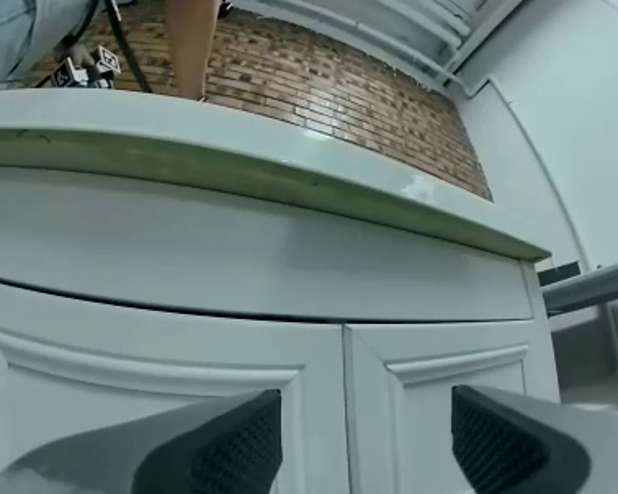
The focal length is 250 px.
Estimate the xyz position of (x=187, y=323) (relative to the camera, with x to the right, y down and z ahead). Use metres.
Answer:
(-0.079, 0.047, 0.150)

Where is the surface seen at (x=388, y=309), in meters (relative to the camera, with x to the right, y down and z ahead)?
(0.064, 0.052, 0.191)

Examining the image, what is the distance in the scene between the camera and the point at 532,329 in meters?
0.237

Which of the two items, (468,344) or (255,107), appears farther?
(255,107)

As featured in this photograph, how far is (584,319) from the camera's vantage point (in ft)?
1.872

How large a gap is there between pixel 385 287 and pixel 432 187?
106 millimetres

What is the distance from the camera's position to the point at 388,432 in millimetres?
151

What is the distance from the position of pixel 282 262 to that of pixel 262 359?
0.225 feet

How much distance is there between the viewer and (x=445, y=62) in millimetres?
1504

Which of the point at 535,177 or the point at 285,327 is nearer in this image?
the point at 285,327

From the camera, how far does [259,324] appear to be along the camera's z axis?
0.162 meters

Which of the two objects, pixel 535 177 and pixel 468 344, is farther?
pixel 535 177

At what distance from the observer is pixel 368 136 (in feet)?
3.396

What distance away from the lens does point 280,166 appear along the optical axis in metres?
0.169

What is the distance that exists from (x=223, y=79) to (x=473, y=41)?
1.868 m

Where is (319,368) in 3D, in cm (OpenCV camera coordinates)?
(0.5, 8.4, 16.0)

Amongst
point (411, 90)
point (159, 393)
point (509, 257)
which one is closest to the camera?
point (159, 393)

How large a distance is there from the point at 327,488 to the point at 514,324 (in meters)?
0.273

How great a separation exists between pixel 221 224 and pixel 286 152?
0.069 metres

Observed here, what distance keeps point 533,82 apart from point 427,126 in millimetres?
794

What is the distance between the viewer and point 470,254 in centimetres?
24.7

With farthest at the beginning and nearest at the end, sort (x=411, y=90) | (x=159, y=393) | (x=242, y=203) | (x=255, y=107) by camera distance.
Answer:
1. (x=411, y=90)
2. (x=255, y=107)
3. (x=242, y=203)
4. (x=159, y=393)

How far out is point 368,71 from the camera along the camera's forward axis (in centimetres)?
128.6
